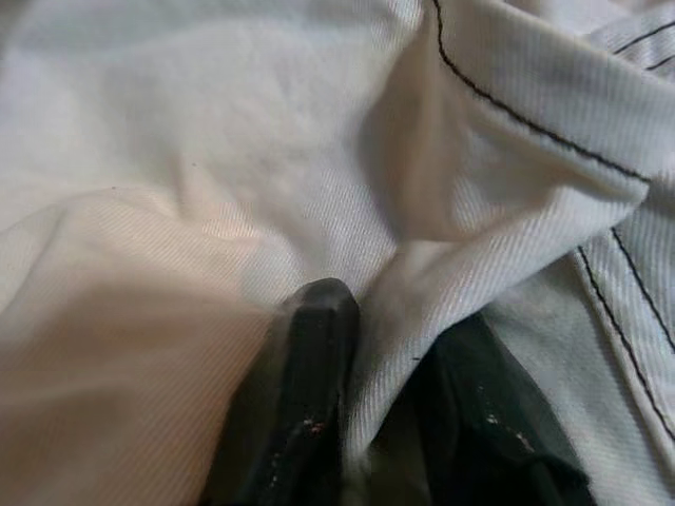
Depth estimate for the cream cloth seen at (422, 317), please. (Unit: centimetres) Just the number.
6.4

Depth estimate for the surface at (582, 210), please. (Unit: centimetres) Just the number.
6.4

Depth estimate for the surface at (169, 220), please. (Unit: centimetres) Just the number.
10.9

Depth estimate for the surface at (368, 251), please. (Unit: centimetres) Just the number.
9.9

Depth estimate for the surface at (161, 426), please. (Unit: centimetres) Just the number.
6.5

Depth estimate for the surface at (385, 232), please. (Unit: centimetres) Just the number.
9.8

